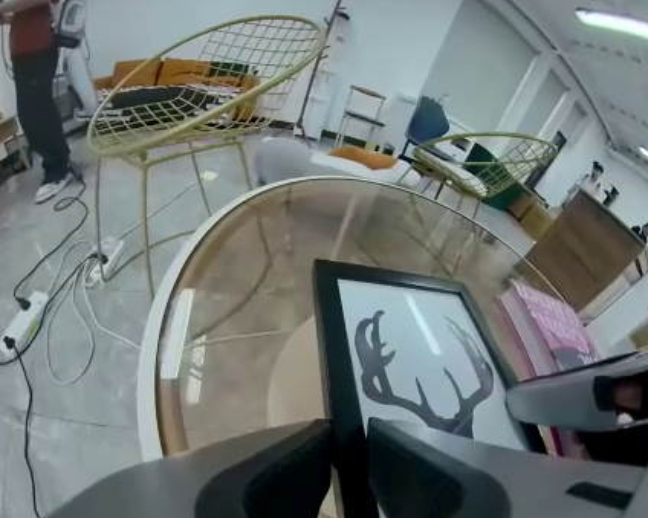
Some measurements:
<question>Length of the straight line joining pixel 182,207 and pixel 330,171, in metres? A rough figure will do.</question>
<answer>0.68</answer>
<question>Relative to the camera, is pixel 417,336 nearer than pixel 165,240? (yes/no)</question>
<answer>Yes.</answer>
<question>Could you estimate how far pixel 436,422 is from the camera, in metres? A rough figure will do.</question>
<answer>0.09</answer>
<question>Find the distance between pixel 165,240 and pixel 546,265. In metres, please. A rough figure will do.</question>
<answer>1.87</answer>
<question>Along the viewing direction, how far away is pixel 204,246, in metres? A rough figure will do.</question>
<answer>0.18</answer>
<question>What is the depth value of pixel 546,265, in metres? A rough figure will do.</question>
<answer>1.00</answer>
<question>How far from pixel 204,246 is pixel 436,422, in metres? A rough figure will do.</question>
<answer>0.20</answer>
